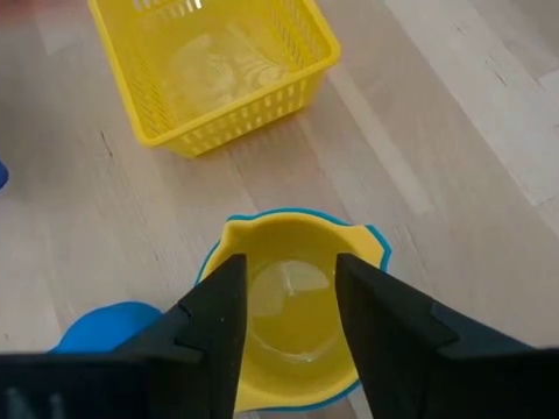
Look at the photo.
I'm wondering how far pixel (7, 118) is from the yellow cup at (285, 309).
=> 243 millimetres
I'm wondering how far pixel (436, 220) is from pixel (353, 305).
=> 147 millimetres
I'm wondering how far pixel (379, 286) is from pixel (482, 59).
=> 223 millimetres
I'm wondering how far pixel (284, 290) is from pixel (299, 150).
=> 87 millimetres
Please report the distance between the lens and the yellow cup at (285, 309).
=> 204 millimetres
Checking: how far is pixel (436, 220) from my camera right now?
=> 220 millimetres
Distance of pixel (353, 305) from the lens?
=> 93 millimetres
